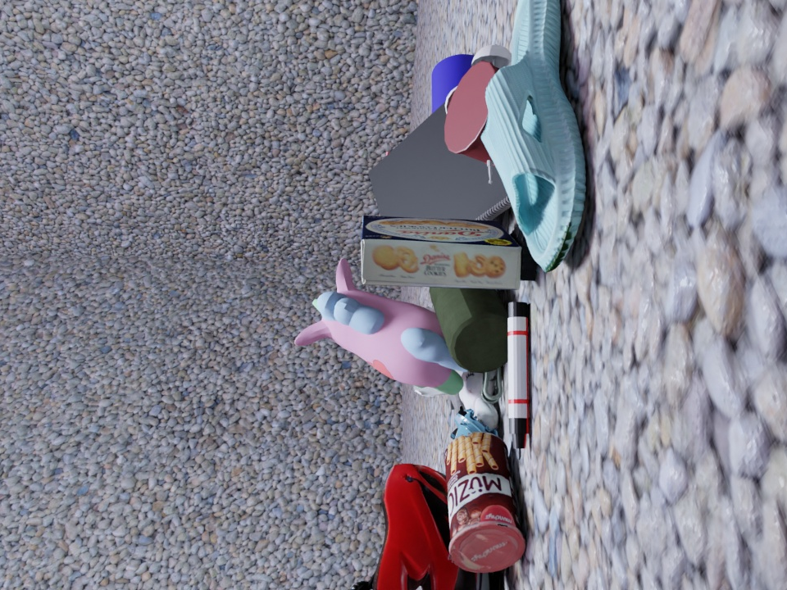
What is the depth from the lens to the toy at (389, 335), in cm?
88.7
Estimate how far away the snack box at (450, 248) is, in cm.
72.7
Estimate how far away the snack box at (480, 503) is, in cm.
74.4
